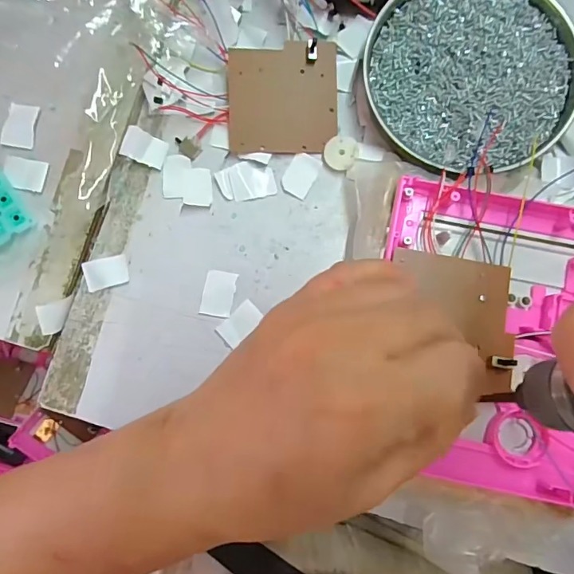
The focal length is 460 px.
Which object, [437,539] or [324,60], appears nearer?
[437,539]

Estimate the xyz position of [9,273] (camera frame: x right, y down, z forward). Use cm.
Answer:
(-17.9, -0.9, 29.5)

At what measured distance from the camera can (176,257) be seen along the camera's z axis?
30.6 cm

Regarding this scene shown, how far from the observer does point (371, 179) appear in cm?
27.8

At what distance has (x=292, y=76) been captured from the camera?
1.011ft

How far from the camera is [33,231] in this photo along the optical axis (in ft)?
0.98

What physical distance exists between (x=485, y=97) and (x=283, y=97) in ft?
0.43

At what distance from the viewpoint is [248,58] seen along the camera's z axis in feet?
1.00

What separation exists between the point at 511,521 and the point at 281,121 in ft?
0.92

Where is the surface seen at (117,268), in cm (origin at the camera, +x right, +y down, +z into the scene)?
(-11.3, -1.2, 30.5)

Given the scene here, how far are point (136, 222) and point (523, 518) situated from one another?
0.964 feet

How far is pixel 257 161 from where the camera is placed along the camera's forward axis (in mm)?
308

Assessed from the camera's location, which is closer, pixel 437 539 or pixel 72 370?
pixel 437 539

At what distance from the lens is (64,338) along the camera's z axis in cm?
30.1

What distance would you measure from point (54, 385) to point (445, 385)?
0.844 ft

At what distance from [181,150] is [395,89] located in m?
0.15

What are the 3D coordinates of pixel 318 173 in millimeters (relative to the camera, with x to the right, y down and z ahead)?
(21, -77, 310)

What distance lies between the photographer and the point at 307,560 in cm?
30.2

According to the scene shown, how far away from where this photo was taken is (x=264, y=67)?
0.31 meters

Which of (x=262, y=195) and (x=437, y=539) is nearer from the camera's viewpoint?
(x=437, y=539)

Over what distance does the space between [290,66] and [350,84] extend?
0.140 ft
